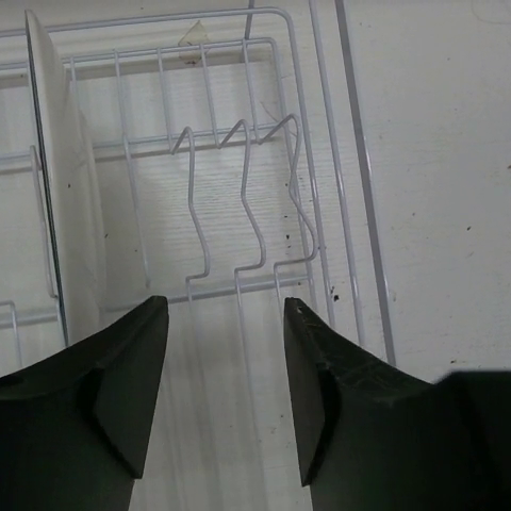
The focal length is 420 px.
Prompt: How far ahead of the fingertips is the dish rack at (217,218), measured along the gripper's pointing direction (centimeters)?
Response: 14.0

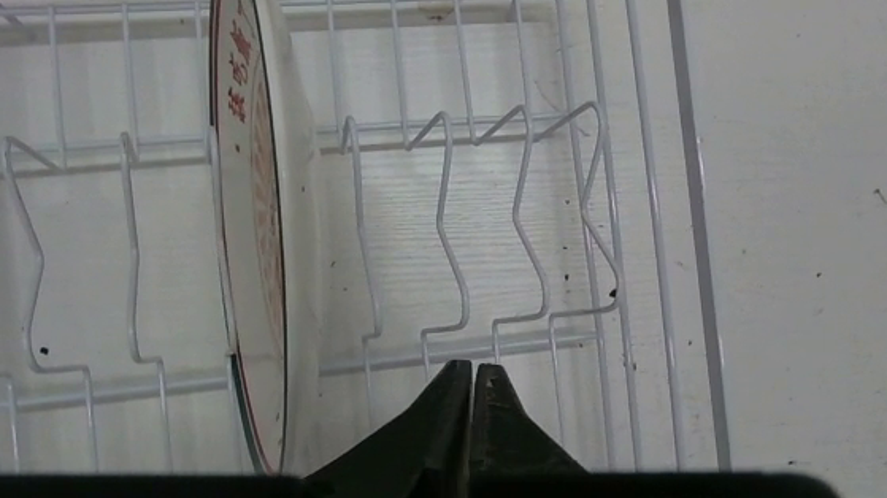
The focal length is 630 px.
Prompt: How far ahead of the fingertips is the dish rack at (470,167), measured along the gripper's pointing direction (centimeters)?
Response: 17.7

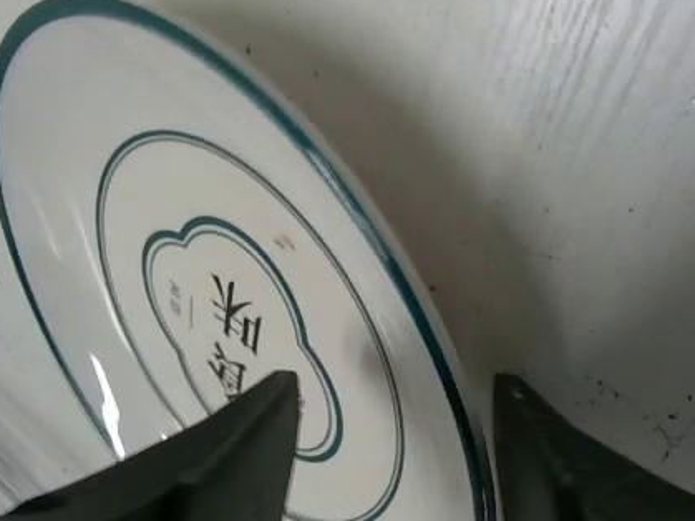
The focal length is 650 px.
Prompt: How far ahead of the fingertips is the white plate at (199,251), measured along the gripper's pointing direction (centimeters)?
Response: 5.0

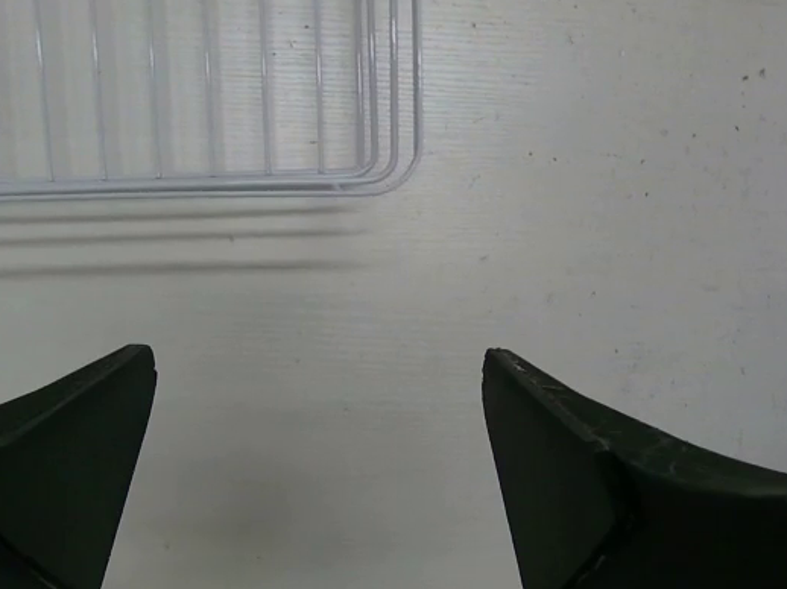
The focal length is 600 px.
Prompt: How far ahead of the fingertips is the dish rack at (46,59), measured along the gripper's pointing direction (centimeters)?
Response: 23.6

